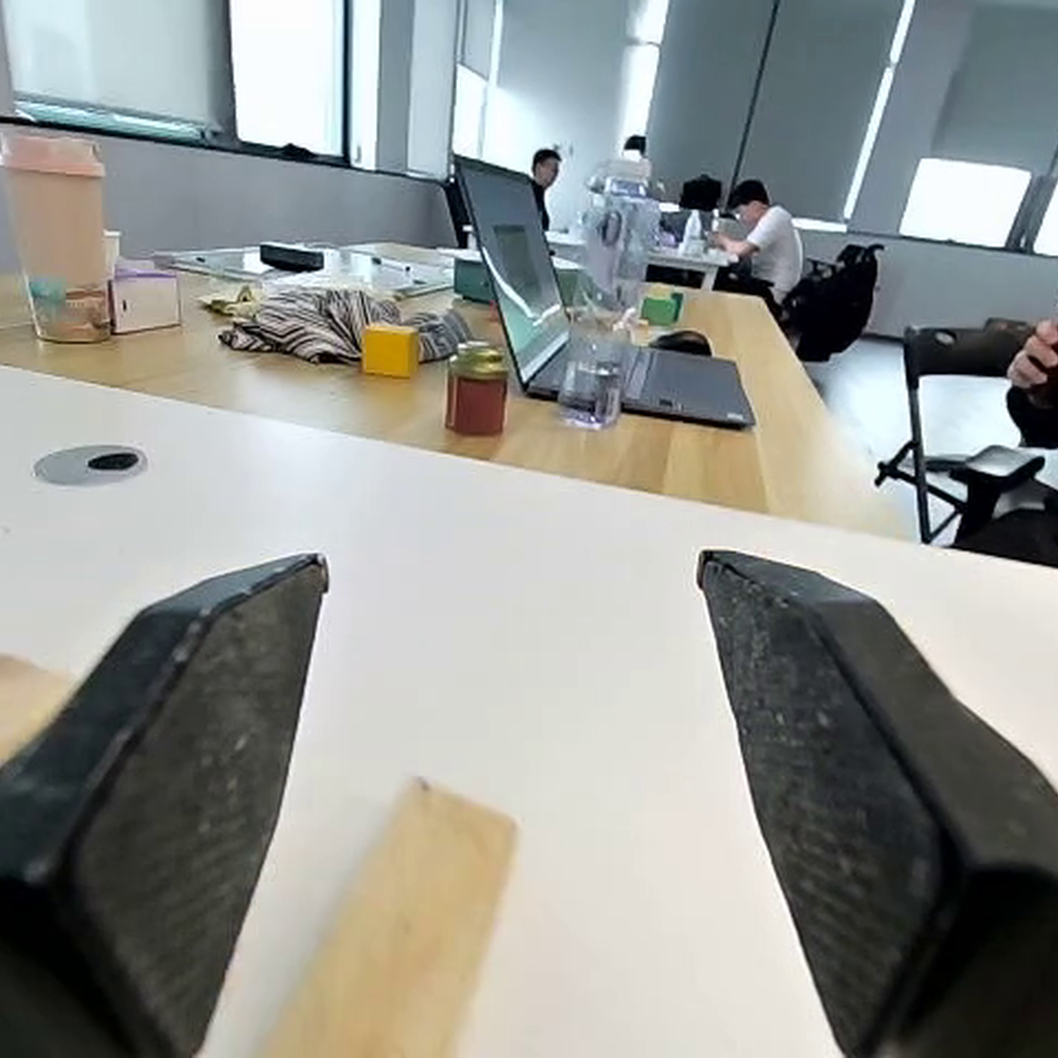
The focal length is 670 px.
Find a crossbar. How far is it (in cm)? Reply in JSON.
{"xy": [391, 924], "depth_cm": 14.5}
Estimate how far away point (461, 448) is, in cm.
55.8
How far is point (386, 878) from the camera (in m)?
0.155
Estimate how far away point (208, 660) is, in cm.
6.7
